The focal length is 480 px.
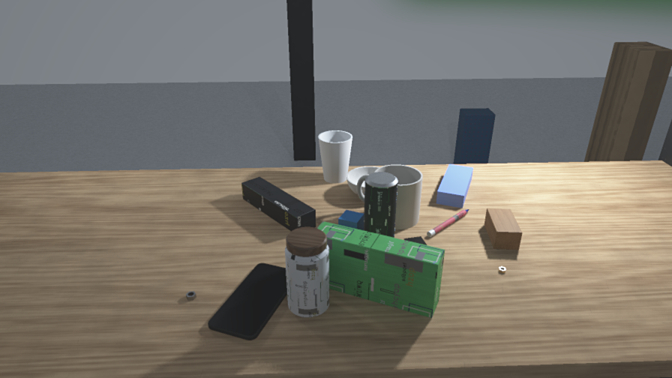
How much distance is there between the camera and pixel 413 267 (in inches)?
26.04

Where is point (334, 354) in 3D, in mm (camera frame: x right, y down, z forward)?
(-2, 214, 628)

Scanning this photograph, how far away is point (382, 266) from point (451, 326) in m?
0.125

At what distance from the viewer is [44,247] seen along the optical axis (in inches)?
33.36

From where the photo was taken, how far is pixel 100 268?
2.602 feet

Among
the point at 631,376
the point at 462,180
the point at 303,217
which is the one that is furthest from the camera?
the point at 462,180

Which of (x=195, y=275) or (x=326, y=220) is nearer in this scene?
(x=195, y=275)

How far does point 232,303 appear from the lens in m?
0.703

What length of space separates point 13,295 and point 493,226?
77.5 centimetres

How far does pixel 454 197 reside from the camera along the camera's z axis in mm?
962

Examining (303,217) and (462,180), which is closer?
(303,217)

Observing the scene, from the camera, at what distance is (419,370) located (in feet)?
1.989

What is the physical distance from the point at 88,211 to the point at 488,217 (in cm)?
77.0

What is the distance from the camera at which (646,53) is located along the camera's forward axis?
2454 millimetres

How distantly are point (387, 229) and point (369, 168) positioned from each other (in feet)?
0.888

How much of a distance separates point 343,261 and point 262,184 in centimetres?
32.9

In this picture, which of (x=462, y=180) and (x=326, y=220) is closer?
(x=326, y=220)

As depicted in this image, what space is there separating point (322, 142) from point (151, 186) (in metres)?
0.384

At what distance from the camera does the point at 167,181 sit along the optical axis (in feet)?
3.522

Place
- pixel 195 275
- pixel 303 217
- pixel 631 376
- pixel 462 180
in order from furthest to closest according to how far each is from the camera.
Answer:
pixel 462 180 > pixel 303 217 > pixel 195 275 > pixel 631 376

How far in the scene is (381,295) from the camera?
0.706 metres

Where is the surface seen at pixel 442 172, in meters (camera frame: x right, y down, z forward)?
(0.243, -0.037, 1.112)

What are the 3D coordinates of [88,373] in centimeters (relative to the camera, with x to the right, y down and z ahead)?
(-30.8, 22.8, 60.1)
